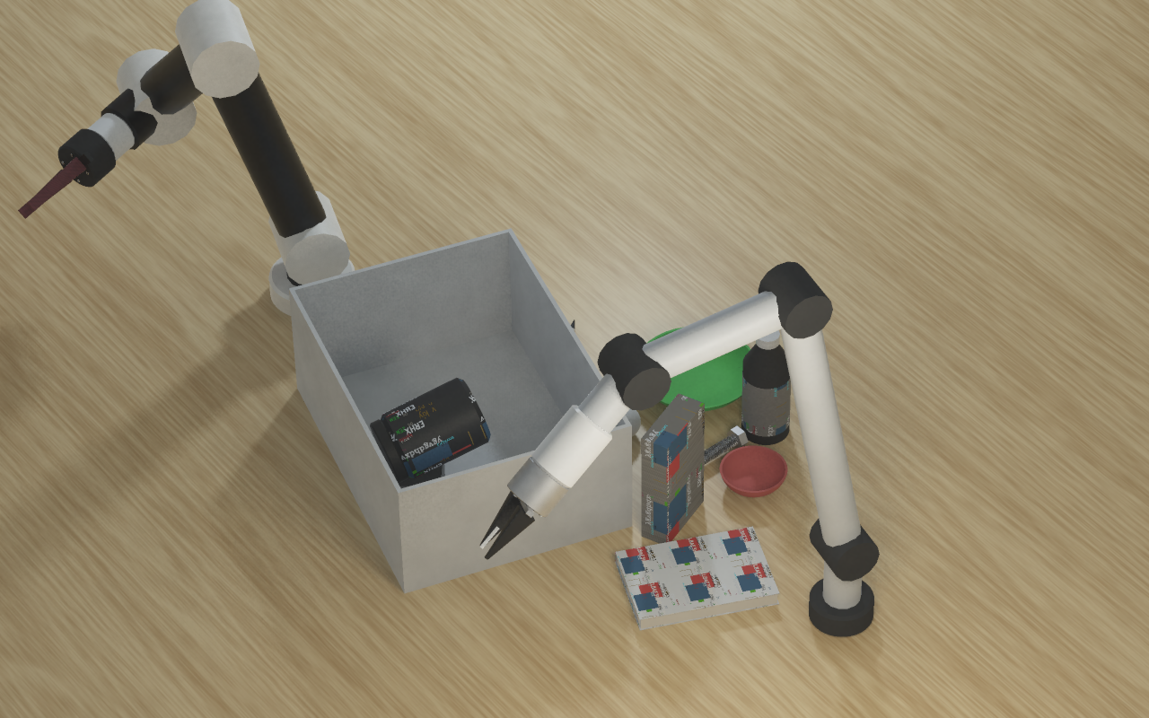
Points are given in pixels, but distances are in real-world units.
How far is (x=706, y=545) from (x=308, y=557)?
489mm

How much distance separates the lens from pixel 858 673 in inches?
181.63

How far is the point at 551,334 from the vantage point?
4.90m

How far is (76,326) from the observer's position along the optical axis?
509.4 centimetres

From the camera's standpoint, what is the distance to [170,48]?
5.53 m

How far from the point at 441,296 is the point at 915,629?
776 mm

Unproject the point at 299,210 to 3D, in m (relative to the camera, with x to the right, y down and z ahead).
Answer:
(-0.353, -0.191, 4.995)

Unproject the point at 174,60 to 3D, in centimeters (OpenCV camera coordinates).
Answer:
(-50.1, -37.4, 487.1)

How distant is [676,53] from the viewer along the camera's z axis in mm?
5507

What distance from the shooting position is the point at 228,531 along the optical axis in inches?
189.21

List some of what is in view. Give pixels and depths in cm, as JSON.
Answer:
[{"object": "bottle", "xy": [766, 392], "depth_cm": 484.6}, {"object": "book", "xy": [697, 578], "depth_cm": 470.8}]

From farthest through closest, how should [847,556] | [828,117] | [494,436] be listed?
[828,117], [494,436], [847,556]

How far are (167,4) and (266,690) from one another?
1.37 m

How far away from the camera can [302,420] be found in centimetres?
495.4

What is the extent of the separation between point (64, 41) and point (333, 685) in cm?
133.3

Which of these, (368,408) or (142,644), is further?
(368,408)

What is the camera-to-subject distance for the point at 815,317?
428.3cm

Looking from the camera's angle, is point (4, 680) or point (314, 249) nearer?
point (4, 680)
